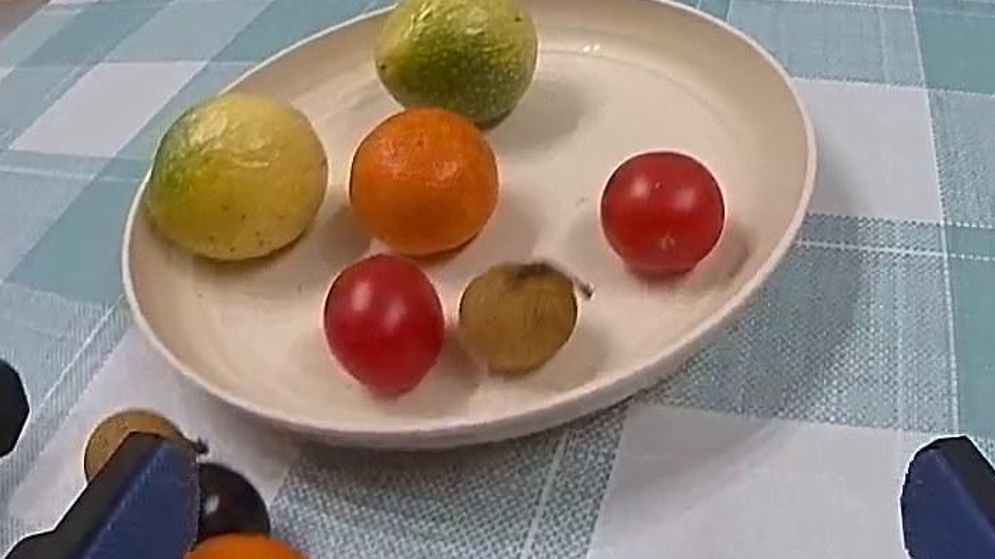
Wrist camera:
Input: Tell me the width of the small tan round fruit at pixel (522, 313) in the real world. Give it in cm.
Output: 2.6 cm
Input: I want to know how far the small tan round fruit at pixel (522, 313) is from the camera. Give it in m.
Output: 0.188 m
